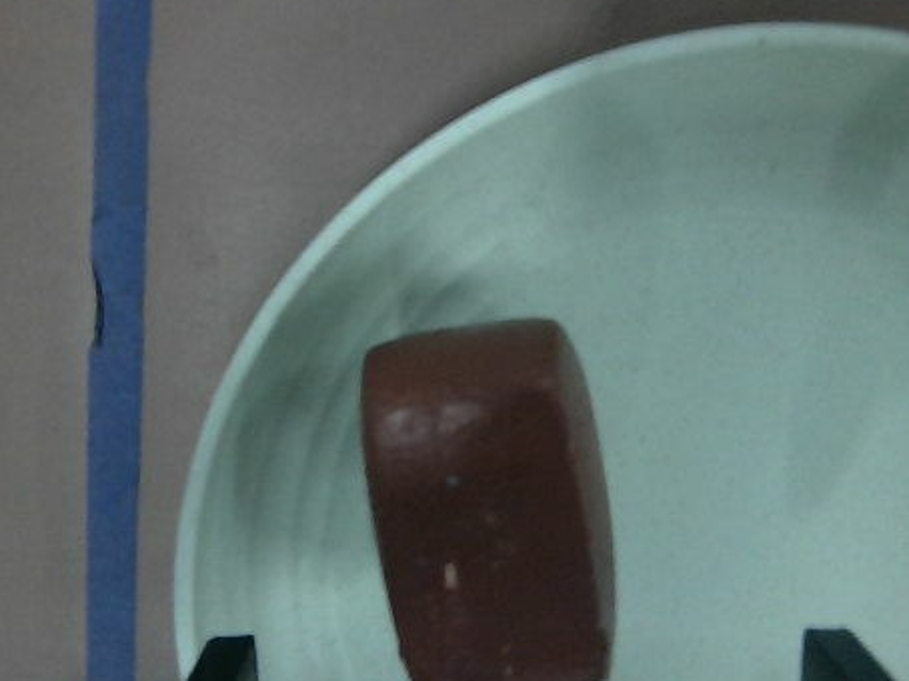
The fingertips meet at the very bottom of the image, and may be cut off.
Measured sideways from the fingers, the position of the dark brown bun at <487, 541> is 0.7 centimeters to the left.
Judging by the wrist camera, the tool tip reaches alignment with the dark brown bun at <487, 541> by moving up.
